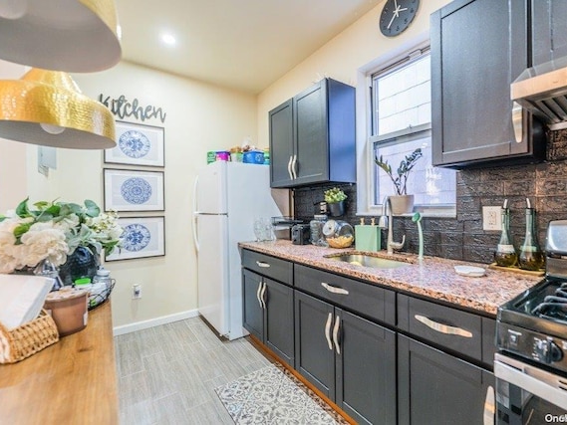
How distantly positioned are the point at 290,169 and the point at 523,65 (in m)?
1.73

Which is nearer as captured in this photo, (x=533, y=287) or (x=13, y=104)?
(x=13, y=104)

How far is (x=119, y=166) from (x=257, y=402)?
7.96 feet

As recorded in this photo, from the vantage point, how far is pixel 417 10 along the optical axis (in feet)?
6.01

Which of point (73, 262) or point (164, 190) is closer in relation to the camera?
point (73, 262)

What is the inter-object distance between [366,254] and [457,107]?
1.08 meters

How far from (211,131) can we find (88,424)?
316 cm

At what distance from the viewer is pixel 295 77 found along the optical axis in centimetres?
301

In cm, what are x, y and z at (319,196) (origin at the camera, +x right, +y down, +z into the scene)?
(35, -16, 276)

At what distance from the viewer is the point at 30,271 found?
3.38 feet

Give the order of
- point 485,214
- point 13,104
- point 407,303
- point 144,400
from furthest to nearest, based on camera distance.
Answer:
1. point 144,400
2. point 485,214
3. point 407,303
4. point 13,104

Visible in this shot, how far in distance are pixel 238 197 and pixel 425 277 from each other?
6.07 feet

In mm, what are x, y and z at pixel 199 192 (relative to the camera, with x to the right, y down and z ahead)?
(-881, -212, 3081)

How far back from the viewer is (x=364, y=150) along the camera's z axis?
91.7 inches

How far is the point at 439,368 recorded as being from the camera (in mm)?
1100

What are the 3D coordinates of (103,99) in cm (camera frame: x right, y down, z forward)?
(-169, -107, 277)

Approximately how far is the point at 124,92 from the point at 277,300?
249 cm

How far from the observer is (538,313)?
801mm

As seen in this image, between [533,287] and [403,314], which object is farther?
[403,314]

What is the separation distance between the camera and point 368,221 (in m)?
2.28

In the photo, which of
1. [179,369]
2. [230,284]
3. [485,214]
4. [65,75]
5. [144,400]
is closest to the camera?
[65,75]

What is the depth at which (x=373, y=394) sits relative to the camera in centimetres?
139

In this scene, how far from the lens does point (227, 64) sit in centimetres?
292
